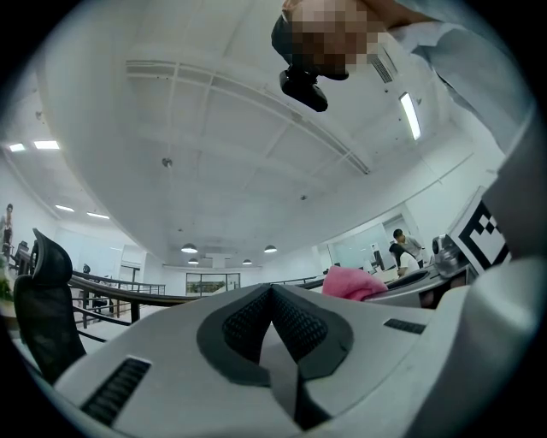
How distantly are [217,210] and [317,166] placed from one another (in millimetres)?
3471

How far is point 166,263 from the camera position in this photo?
516.0cm

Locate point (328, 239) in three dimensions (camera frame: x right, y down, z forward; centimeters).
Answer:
(185.8, 67.4, 419.9)

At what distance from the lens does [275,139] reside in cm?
240.8

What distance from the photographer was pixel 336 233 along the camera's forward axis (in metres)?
3.977

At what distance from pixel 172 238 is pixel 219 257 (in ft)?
8.234

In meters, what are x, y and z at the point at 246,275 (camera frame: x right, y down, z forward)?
(-1.497, 3.055, 6.569)

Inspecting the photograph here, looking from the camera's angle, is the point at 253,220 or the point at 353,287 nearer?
the point at 353,287

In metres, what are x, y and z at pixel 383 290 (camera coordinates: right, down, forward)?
(0.146, 0.095, 0.129)

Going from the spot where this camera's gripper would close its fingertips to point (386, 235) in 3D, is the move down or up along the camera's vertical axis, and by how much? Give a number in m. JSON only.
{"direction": "down", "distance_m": 0.623}

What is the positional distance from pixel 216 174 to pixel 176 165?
1.004m

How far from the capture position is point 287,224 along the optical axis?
575.9 cm

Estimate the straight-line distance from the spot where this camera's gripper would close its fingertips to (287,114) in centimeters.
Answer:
254.0

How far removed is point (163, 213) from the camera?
3.748 meters

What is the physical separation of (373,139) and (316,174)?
68.91 inches

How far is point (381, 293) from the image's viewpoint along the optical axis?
125mm

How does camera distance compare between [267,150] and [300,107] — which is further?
[267,150]

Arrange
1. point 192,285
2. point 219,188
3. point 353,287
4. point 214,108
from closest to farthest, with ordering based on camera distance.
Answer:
point 353,287 → point 214,108 → point 219,188 → point 192,285

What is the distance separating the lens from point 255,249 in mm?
7410

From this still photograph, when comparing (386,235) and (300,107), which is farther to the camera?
(386,235)

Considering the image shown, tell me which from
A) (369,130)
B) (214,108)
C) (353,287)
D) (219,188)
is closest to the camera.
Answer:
(353,287)

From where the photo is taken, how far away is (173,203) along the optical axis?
11.561 ft

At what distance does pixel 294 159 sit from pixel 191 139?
2298 mm

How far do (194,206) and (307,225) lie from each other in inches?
162.80

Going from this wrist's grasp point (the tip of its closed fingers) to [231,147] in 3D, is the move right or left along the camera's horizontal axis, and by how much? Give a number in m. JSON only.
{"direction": "left", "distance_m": 0.908}

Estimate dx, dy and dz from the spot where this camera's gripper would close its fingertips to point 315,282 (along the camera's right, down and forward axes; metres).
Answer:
(0.466, 0.671, 1.242)

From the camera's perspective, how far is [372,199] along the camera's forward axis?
124.11 inches
